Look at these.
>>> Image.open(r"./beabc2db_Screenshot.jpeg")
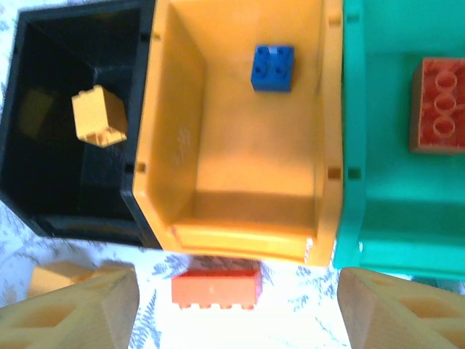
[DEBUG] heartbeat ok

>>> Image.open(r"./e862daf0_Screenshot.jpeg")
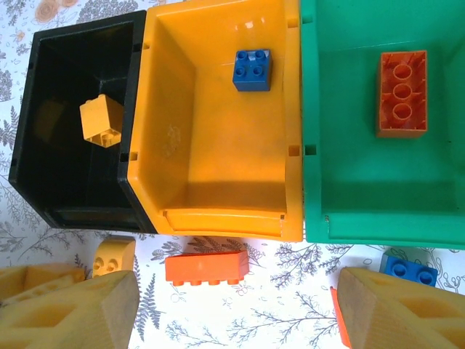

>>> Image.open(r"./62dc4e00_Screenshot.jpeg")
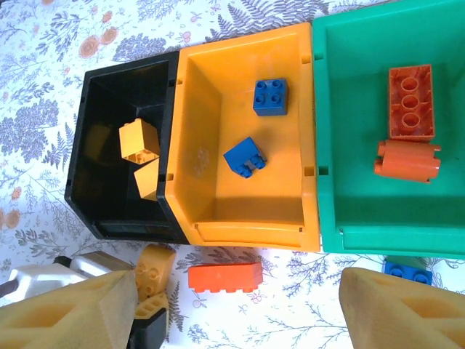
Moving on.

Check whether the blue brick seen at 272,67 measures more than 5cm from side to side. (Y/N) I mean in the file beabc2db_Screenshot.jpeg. N
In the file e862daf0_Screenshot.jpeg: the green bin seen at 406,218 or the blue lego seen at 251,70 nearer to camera Of the two, the green bin seen at 406,218 and the blue lego seen at 251,70, the one nearest the camera is the green bin.
